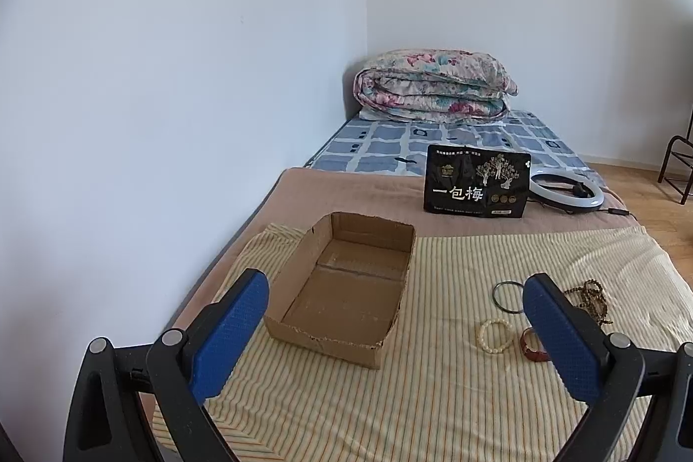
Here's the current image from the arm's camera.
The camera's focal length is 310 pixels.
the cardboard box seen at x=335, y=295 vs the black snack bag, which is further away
The black snack bag.

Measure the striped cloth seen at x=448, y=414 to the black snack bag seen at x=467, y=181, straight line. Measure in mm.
About 479 millimetres.

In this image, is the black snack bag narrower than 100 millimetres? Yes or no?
No.

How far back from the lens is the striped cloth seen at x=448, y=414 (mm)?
About 287 millimetres.

